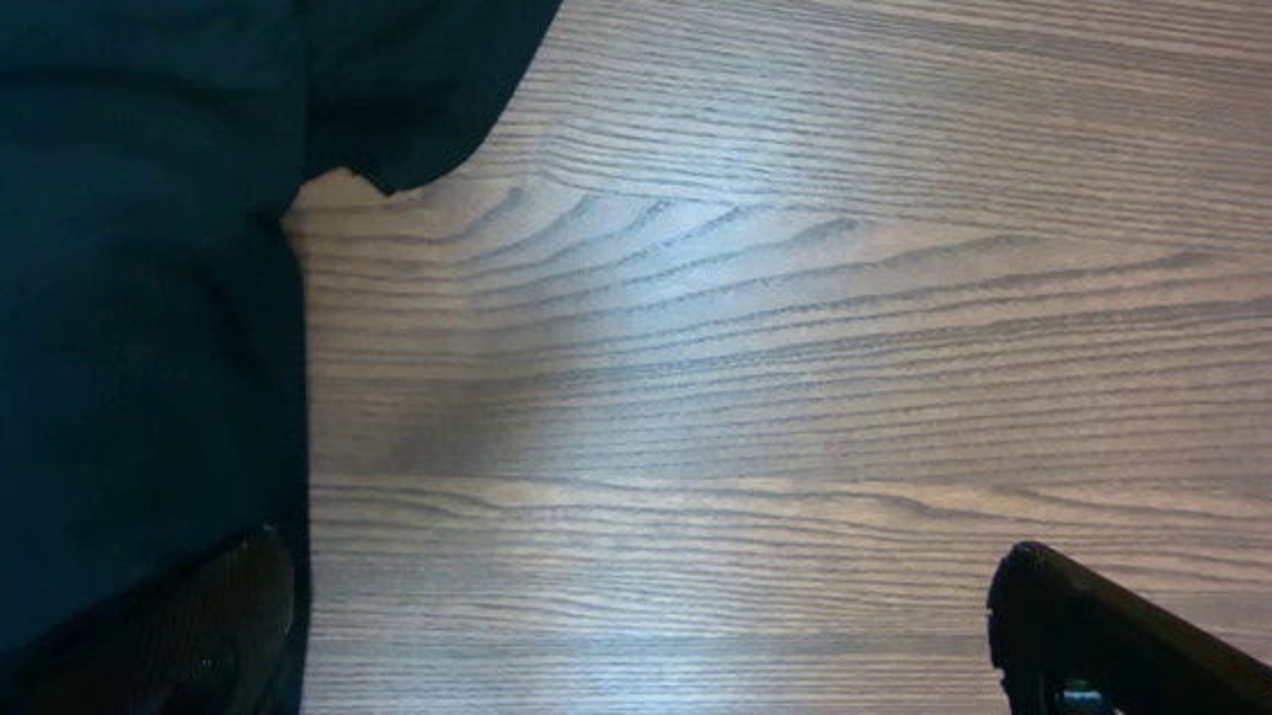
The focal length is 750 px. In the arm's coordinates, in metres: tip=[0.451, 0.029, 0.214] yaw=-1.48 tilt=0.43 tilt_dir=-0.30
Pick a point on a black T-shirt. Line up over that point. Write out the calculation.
Black T-shirt: at (190, 49)
Spot straight below the gripper: (552, 355)
Offset right in the picture ≈ -0.126 m
Offset up in the picture ≈ 0.112 m
Picture right, in the arm's axes = (cos(yaw), sin(yaw)) = (cos(-1.48), sin(-1.48)) = (0.091, -0.996)
Picture up, in the arm's axes = (-sin(yaw), cos(yaw)) = (0.996, 0.091)
Move = offset right * picture right + offset up * picture up = -0.126 * (0.091, -0.996) + 0.112 * (0.996, 0.091) = (0.100, 0.136) m
Target = tip + move = (0.451, 0.029) + (0.100, 0.136) = (0.551, 0.165) m
Length of the move = sqrt(0.100^2 + 0.136^2) = 0.169 m
Lined up already (within 0.02 m)? 0.169 >= 0.02, so no
